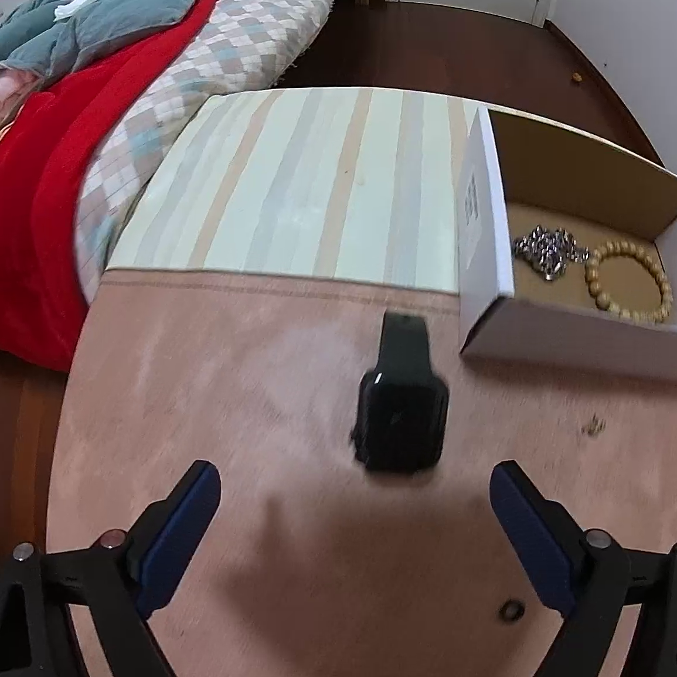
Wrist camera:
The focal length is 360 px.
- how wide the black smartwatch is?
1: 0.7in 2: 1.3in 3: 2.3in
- 2: 1.3in
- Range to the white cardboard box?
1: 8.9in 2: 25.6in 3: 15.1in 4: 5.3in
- 4: 5.3in
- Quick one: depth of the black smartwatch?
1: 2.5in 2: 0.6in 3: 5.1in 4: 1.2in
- 3: 5.1in
